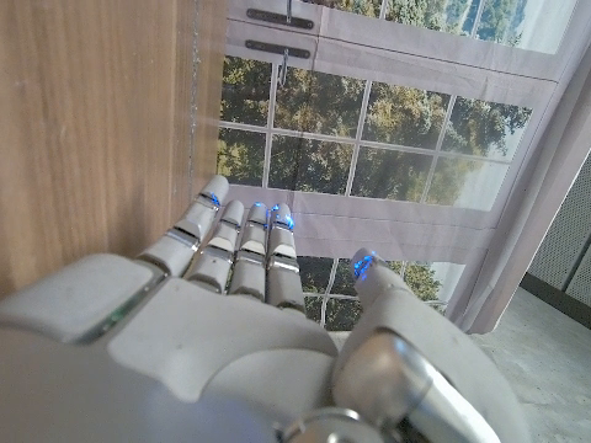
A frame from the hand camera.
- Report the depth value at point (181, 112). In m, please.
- Roughly 0.272 meters.
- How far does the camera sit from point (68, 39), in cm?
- Roughly 10.5 centimeters.
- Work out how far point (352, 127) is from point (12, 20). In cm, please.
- Roughly 57.9 centimeters.
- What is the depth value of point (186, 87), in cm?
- Roughly 28.0 centimeters.
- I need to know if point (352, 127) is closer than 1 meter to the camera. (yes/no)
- Yes.
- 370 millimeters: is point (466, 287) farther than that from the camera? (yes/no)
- Yes.
